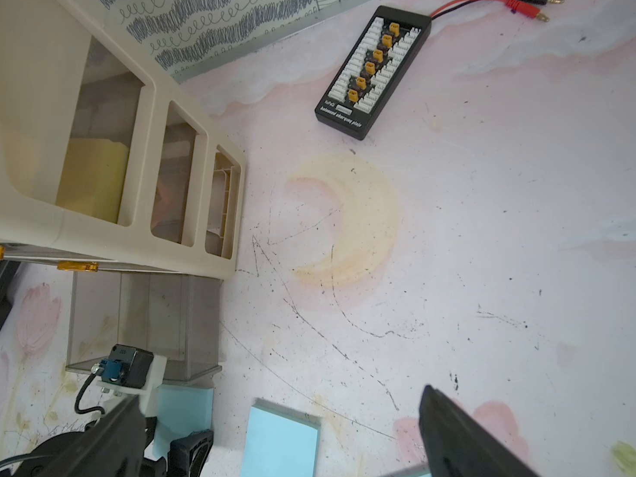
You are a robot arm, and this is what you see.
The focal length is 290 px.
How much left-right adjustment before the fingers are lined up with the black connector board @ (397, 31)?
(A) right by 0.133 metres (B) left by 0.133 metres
(A) right by 0.133 metres
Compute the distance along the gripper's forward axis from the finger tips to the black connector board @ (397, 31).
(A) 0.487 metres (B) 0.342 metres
(B) 0.342 metres
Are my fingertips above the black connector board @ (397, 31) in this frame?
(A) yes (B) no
(B) no
